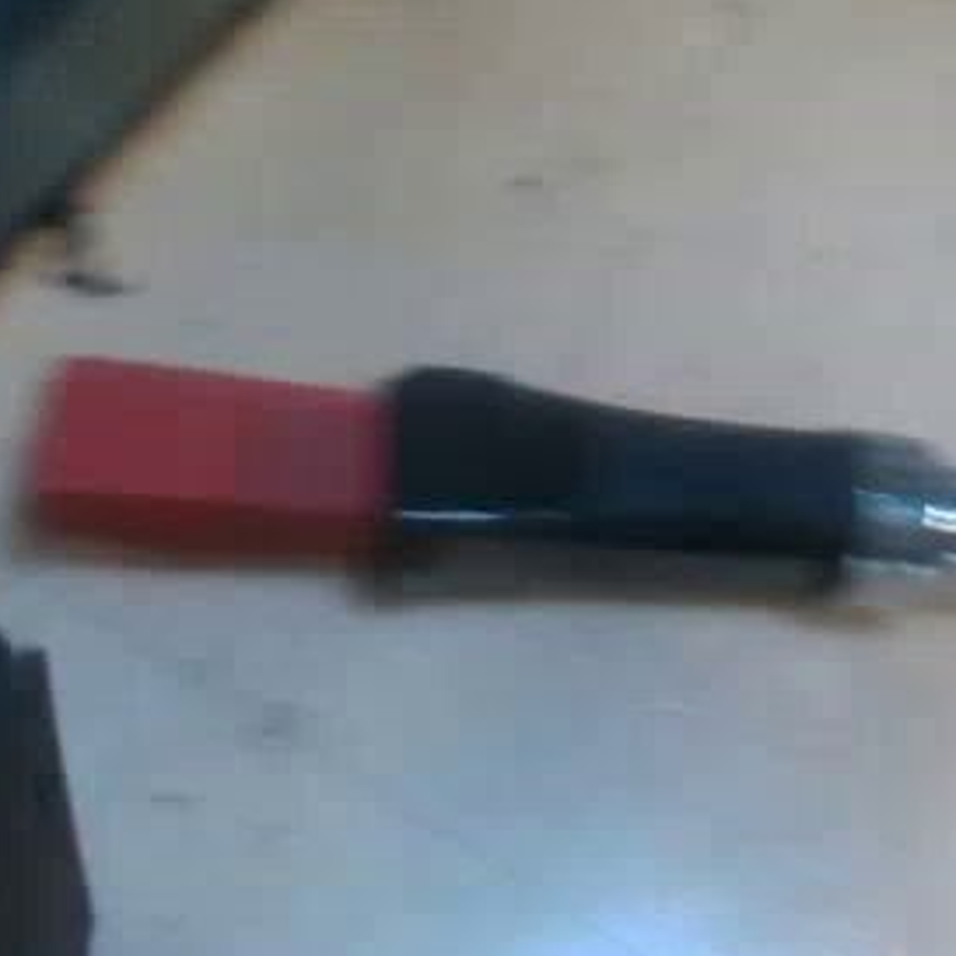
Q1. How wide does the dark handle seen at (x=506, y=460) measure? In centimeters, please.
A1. 1.9 centimeters.

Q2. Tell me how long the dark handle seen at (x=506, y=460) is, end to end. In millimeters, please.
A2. 67 millimeters.

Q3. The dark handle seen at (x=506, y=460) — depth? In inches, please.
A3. 11.7 inches.

